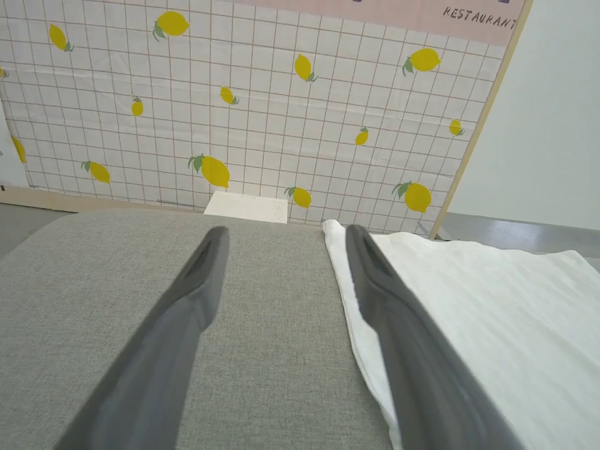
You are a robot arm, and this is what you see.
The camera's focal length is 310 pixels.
What depth would a depth sensor at the camera report for the spot at (90, 74)?
Options: 0.71 m | 1.01 m | 1.43 m
Answer: 0.71 m
How much distance separates the camera from the spot at (592, 289)?
Options: 0.37 m | 0.24 m | 0.56 m
Answer: 0.37 m
Can you see whether the spot at (567, 106) or the spot at (10, 413) is farther from the camera?
Options: the spot at (10, 413) | the spot at (567, 106)
Answer: the spot at (567, 106)
Measure how far the spot at (567, 106) and the spot at (592, 289) are from each other.
Options: 0.25 m | 0.89 m | 0.47 m | 0.13 m
Answer: 0.89 m
